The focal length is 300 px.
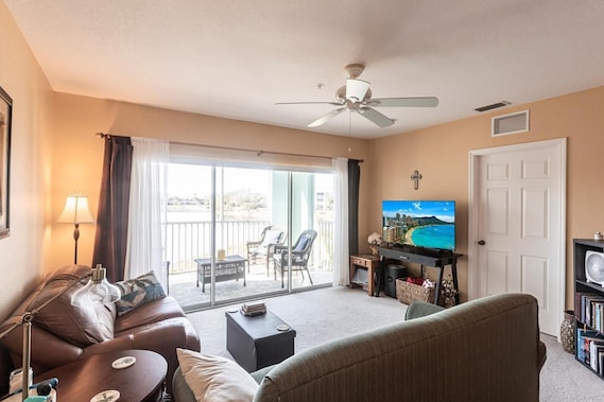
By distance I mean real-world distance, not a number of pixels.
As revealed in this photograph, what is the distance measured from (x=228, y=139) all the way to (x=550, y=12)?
339 centimetres

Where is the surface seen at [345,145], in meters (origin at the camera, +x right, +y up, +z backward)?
(0.74, 0.94, -5.16)

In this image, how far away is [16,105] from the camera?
6.45ft

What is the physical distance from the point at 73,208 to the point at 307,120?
2.83 meters

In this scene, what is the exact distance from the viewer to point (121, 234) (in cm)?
339

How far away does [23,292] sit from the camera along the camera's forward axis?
2197 millimetres

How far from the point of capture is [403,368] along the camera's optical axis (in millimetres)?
1079

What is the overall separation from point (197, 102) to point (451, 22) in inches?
104

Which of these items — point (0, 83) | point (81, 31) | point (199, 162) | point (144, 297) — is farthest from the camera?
point (199, 162)

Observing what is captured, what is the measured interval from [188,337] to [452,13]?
2.68 m

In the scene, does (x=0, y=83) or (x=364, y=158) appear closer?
(x=0, y=83)

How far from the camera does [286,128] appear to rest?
15.0ft

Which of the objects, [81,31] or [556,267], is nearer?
[81,31]

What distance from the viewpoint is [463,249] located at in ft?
13.1

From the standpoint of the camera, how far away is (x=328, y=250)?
524 centimetres

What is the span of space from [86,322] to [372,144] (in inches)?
185

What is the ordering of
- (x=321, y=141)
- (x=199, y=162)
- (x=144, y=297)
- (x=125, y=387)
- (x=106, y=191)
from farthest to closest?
(x=321, y=141), (x=199, y=162), (x=106, y=191), (x=144, y=297), (x=125, y=387)

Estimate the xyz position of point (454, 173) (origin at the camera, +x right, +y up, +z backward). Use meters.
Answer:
(2.06, 0.37, -4.05)

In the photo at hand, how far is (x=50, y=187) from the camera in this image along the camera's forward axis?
3117mm

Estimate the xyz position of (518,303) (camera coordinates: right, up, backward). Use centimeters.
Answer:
(108, -51, -150)

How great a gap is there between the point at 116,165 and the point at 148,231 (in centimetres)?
81

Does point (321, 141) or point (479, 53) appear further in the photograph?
point (321, 141)

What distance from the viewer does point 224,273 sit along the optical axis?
4.34 meters
